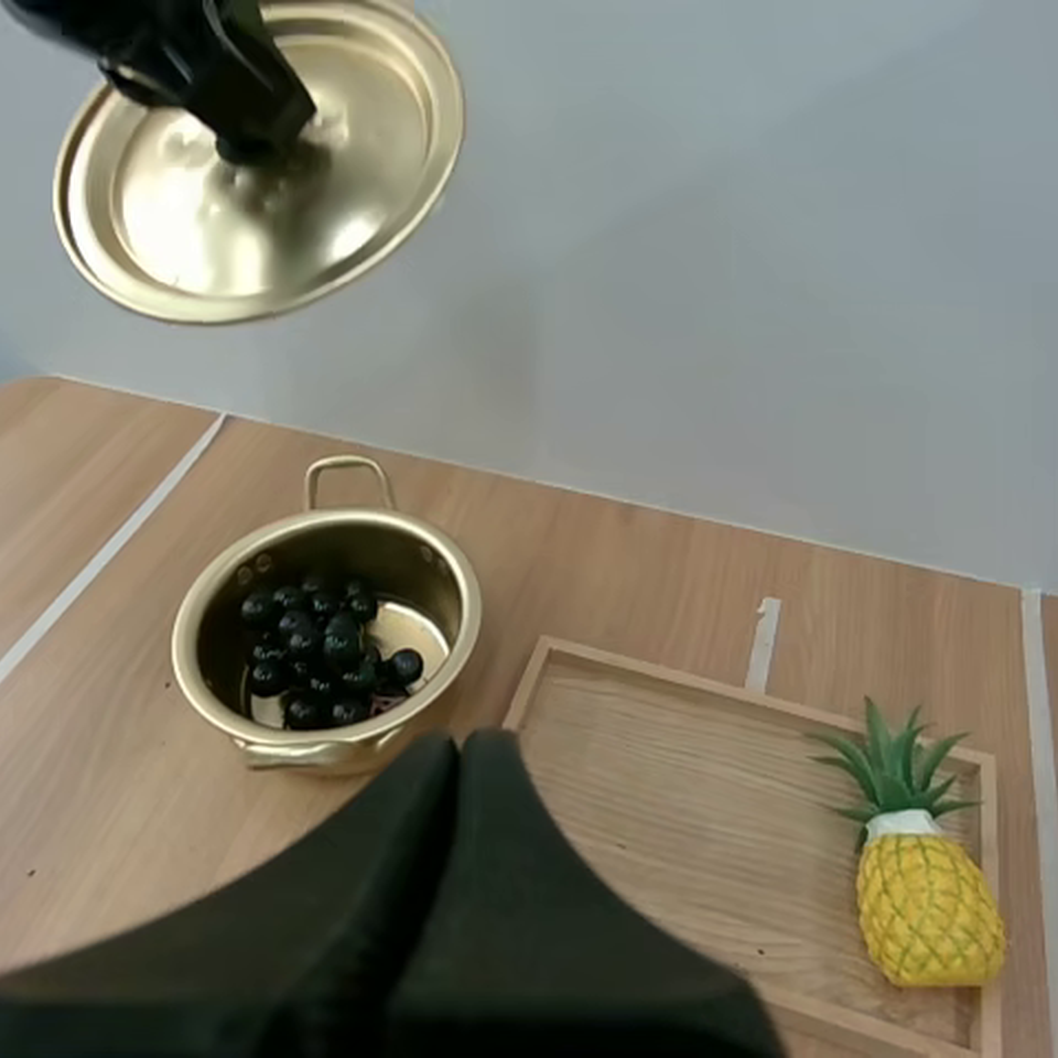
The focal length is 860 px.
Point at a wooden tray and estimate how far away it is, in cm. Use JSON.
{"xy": [679, 781], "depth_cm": 46.5}
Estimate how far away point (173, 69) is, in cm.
29.8
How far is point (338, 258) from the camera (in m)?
0.326
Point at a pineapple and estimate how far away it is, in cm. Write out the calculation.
Pixel: (931, 920)
Edges: (882, 716), (940, 983)
Size in pixels = sqrt((940 - 882)**2 + (983 - 716)**2) = 273 px
Actual size ~ 12.4 cm
Depth = focal length * actual size / size in pixels = 860 * 12.4 / 273 = 39.1 cm
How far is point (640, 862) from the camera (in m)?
0.435
